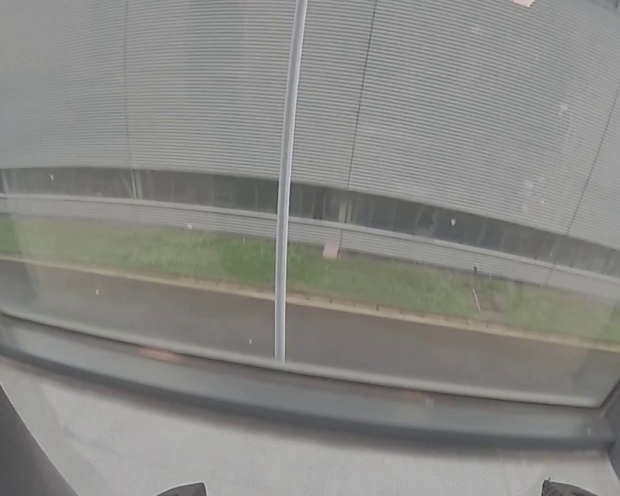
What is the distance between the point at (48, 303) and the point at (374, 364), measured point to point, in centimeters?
About 69.0 cm, straight-line.

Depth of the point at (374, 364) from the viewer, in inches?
The camera is 23.5 in from the point at (374, 364).

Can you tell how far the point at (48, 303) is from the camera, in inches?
I'd say 26.7 in.

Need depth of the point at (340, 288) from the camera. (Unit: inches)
Maybe 21.7 in.

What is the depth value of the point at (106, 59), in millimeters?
I'd say 467 mm.

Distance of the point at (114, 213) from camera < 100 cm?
Yep.

